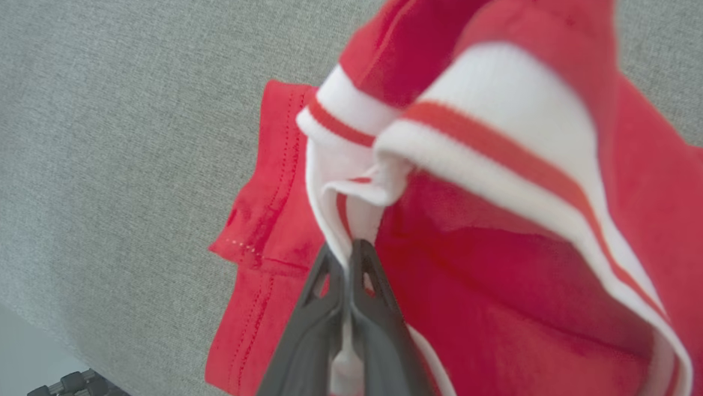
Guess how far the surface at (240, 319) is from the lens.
6.3in
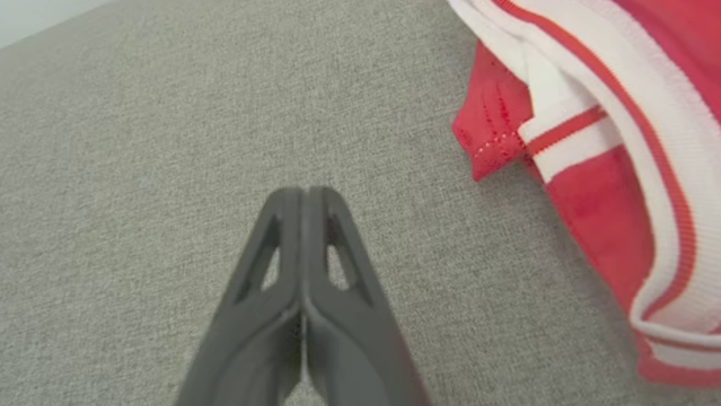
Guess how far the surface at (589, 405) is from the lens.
6.3in
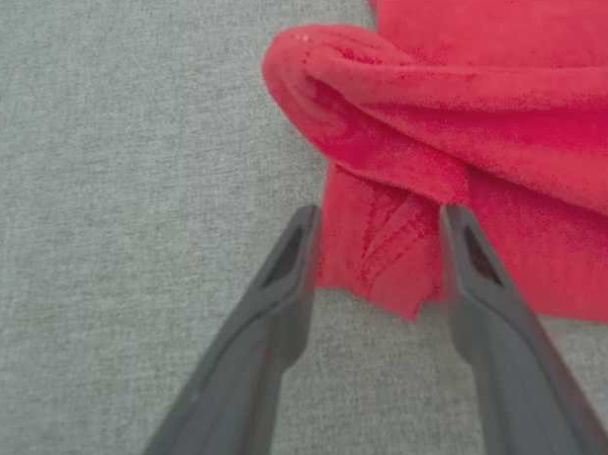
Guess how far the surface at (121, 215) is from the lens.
5.9in
